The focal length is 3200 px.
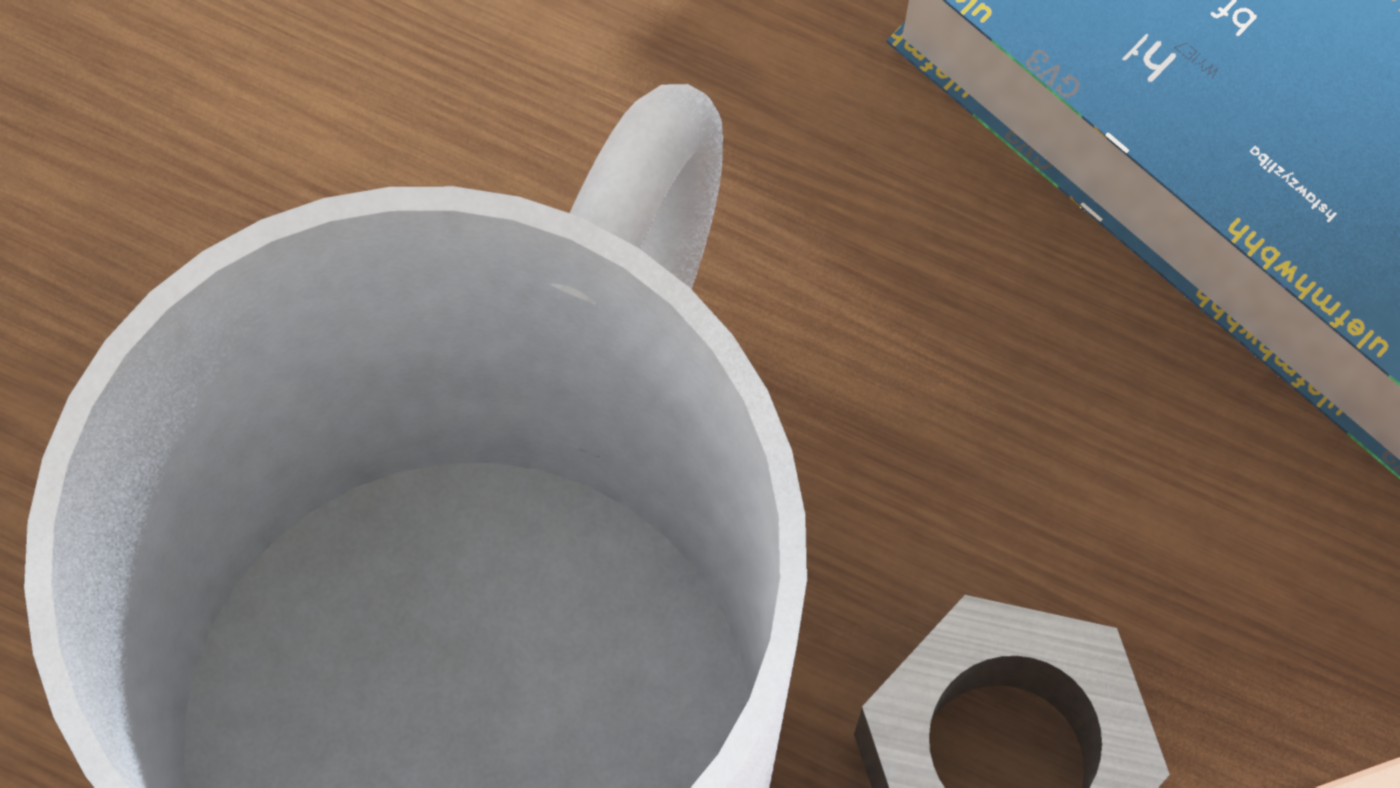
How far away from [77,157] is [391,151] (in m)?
0.049

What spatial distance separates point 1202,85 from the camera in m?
0.474

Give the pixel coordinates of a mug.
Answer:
(430, 500)

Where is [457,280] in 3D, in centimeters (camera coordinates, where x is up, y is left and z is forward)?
(1.4, 3.1, 40.3)

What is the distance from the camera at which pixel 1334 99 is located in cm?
47.4

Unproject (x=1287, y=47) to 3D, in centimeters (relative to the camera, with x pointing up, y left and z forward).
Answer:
(5.2, -8.7, 47.6)

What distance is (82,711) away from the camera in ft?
1.189

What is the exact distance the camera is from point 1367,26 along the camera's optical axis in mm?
477

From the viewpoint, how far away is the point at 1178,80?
47.4 centimetres

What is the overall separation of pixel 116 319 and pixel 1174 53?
0.166 meters

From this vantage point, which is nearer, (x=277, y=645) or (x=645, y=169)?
(x=645, y=169)

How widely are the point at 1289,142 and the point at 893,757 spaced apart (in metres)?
0.108

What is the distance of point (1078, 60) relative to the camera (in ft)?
1.558

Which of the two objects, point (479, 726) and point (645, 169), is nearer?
point (645, 169)

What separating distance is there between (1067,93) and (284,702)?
0.146m

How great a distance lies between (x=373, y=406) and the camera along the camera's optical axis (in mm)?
448

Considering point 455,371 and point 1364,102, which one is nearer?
point 455,371

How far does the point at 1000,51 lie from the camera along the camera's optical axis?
48.2 centimetres
